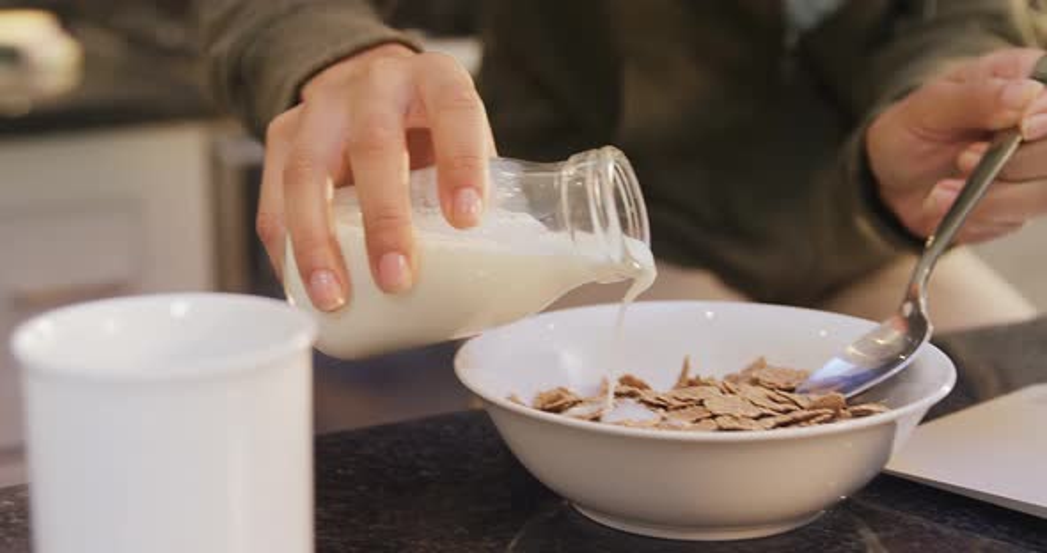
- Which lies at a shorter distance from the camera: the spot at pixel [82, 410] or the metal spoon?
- It looks like the spot at pixel [82, 410] is nearer.
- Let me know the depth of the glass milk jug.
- The camera is 0.774m from the glass milk jug.
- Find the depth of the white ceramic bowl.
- 0.725m from the camera.
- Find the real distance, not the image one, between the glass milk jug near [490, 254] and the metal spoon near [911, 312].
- Roughly 0.189m in a straight line.
